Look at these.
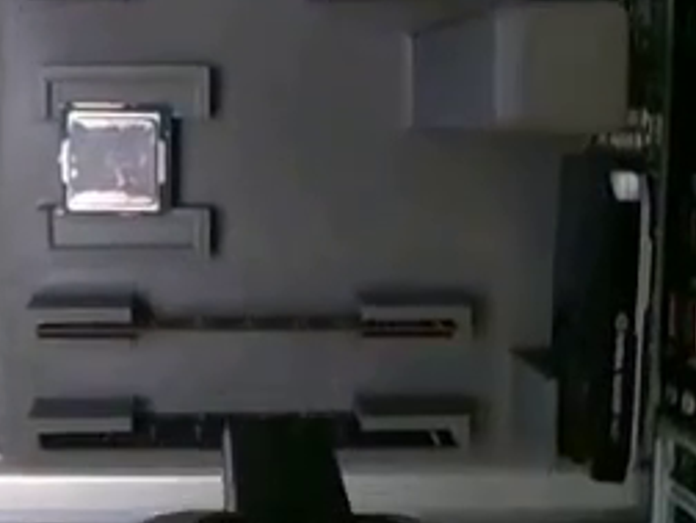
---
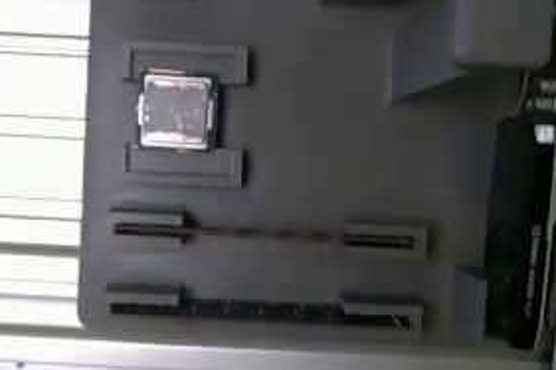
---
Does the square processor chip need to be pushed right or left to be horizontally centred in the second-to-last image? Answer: right
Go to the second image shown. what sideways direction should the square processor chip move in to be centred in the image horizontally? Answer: right
